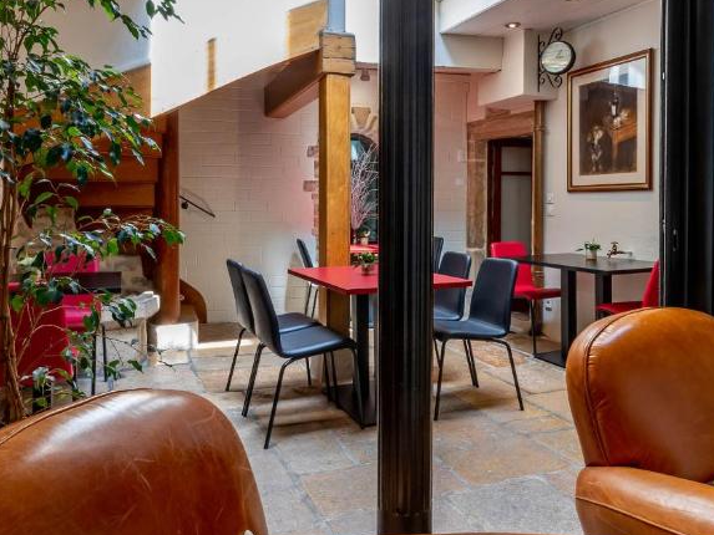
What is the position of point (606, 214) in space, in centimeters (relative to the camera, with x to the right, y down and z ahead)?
(204, -44, 494)

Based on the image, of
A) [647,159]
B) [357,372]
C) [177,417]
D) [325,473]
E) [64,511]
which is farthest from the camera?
[647,159]

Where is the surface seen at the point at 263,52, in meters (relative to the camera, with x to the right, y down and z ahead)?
(-0.60, -1.40, 3.88)

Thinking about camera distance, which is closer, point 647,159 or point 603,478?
point 603,478

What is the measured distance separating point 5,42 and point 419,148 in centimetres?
118

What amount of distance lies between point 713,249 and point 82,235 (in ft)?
6.52

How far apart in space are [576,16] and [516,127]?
1335mm

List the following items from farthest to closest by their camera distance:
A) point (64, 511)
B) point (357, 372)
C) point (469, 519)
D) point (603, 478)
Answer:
point (357, 372), point (469, 519), point (603, 478), point (64, 511)

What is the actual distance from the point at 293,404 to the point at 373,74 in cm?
378

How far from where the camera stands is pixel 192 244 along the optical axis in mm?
6238

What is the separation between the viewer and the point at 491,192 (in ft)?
22.2

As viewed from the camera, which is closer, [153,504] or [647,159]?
[153,504]

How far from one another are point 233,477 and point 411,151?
0.82 meters

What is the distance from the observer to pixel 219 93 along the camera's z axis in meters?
6.18

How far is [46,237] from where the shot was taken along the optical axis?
175cm

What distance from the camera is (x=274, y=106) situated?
588cm

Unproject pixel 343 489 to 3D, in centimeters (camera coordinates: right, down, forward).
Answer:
(-5, 89, 256)

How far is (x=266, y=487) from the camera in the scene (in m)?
2.59

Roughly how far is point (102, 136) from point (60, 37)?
2.97 m

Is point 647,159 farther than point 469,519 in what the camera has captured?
Yes

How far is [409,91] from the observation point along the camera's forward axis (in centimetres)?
141

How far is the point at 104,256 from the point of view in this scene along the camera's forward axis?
1785 mm

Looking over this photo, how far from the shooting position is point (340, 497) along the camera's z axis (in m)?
2.49
